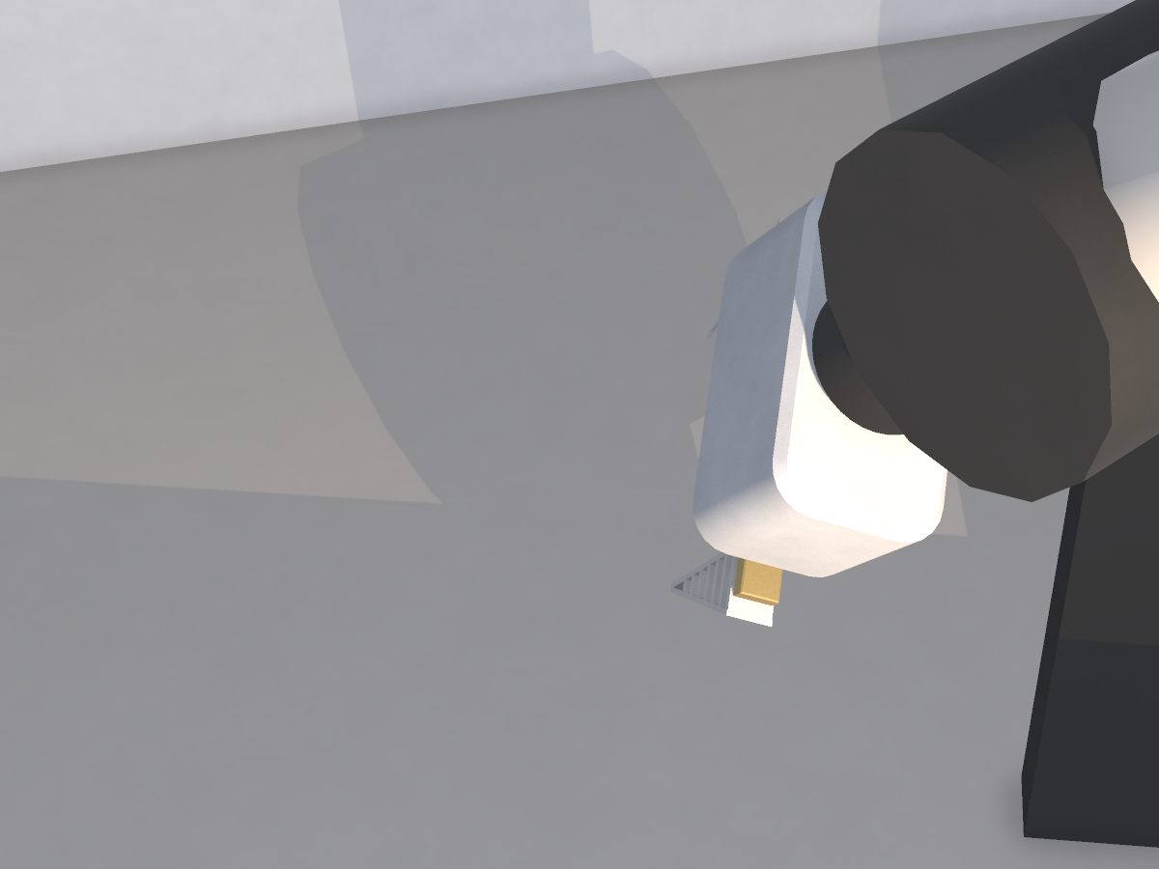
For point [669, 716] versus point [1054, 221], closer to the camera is point [1054, 221].
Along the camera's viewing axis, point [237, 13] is three hundred four centimetres out.
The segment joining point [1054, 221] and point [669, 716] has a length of one hundred eighty-eight centimetres.
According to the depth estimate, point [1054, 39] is three hundred thirty centimetres from the camera.
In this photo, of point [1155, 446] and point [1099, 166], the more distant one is point [1155, 446].
